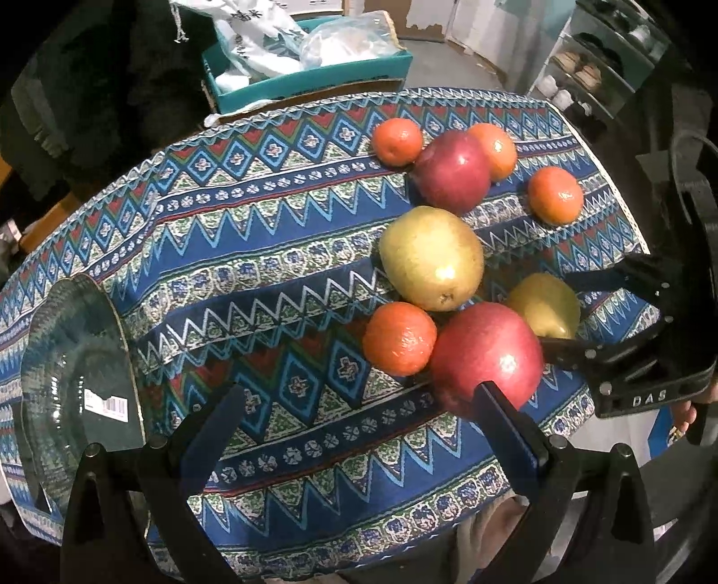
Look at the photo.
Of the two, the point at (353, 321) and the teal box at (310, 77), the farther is the teal box at (310, 77).
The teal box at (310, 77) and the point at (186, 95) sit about 12.1 inches from each other.
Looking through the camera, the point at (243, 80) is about 12.9 inches away.
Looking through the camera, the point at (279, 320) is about 7.1 inches away.
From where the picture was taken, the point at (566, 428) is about 6.0 inches away.
